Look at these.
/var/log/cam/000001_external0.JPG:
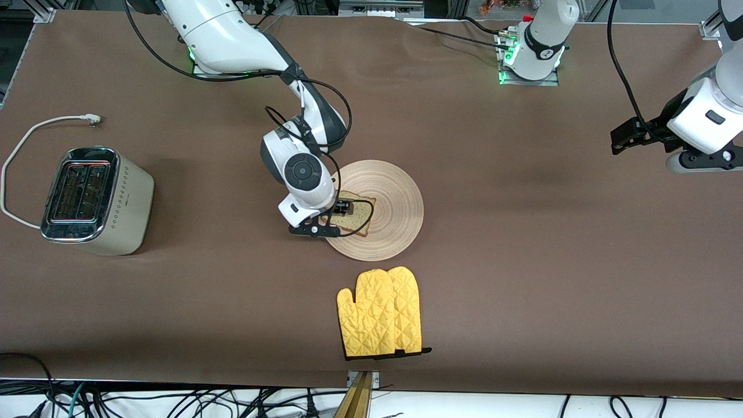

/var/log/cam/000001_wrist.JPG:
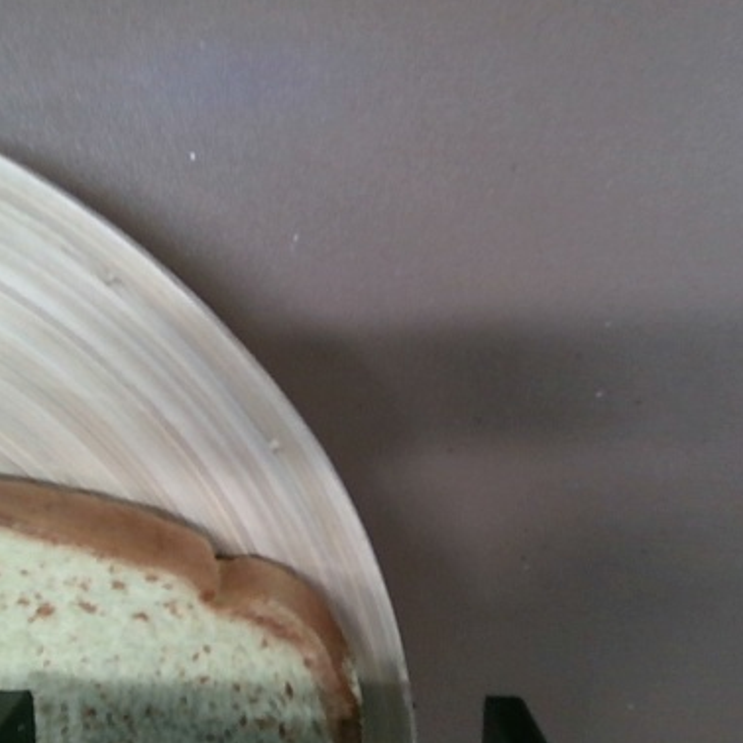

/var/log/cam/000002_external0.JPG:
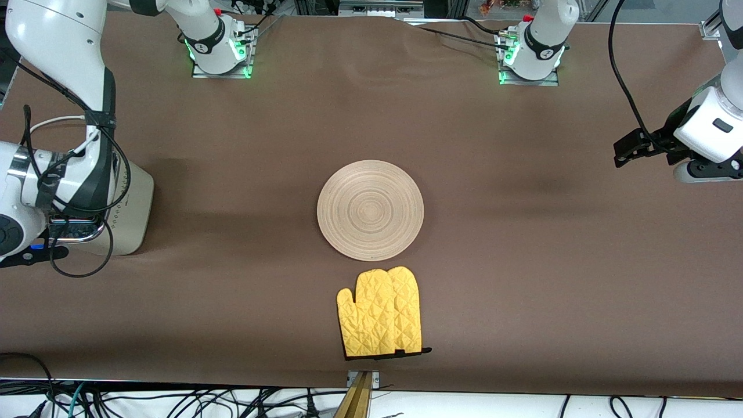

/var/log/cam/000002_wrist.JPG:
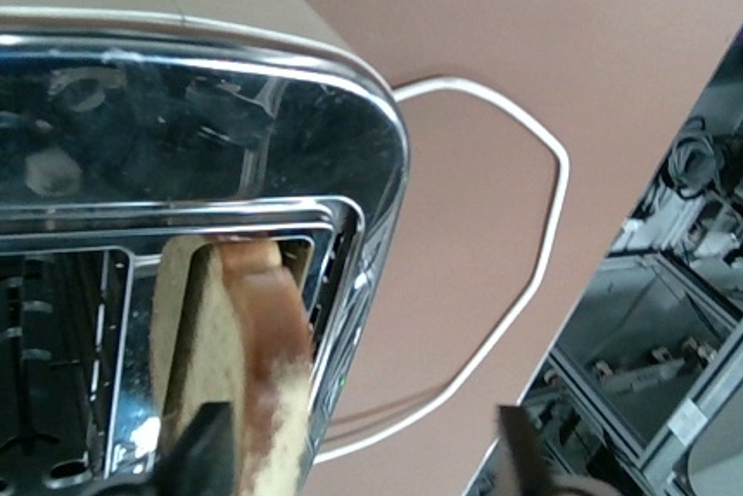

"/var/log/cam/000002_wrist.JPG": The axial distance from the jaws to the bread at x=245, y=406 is 1.4 cm.
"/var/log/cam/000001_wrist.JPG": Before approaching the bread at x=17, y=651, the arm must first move 5.0 cm to the left and 1.7 cm up.
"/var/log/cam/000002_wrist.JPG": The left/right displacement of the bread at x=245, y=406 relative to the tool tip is 3.4 cm to the left.
